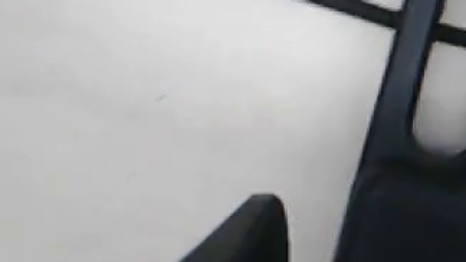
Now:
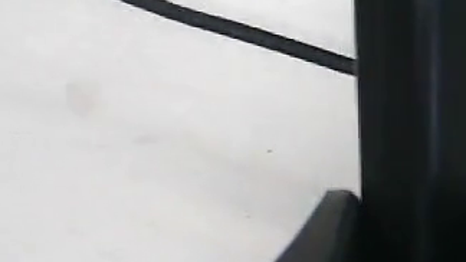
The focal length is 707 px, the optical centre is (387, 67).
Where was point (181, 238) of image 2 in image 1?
[52, 204]
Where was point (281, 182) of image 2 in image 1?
[172, 134]
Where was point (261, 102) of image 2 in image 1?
[150, 44]
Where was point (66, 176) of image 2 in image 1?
out of view
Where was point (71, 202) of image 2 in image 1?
out of view
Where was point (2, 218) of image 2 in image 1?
out of view
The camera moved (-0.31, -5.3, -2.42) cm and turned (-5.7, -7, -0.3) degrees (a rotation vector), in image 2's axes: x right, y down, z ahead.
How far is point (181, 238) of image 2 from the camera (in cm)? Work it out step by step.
In image 1: (52, 204)
Lens distortion: small
With the camera's turn undone = (52, 204) rotated by (5.7, 7, 0.3) degrees = (156, 126)
Shift in y = 126 - 238 = -112 px
Pixels from centre = 126 - 67 = 59 px
Depth = (focal length * move down - pixels from centre * move ahead) / shift = (707 * (-5.3) - 59 * (-2.42)) / (-112) = (-3747.1 - (-142.78)) / (-112) = -3604.32 / (-112) = 32.2 cm
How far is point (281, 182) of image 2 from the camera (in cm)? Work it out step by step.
In image 1: (172, 134)
Lens distortion: small
With the camera's turn undone = (172, 134) rotated by (5.7, 7, 0.3) degrees = (264, 62)
Shift in y = 62 - 182 = -120 px
Pixels from centre = 62 - 67 = -5 px
Depth = (focal length * move down - pixels from centre * move ahead) / shift = (707 * (-5.3) - (-5) * (-2.42)) / (-120) = (-3747.1 - 12.1) / (-120) = -3759.2 / (-120) = 31.3 cm
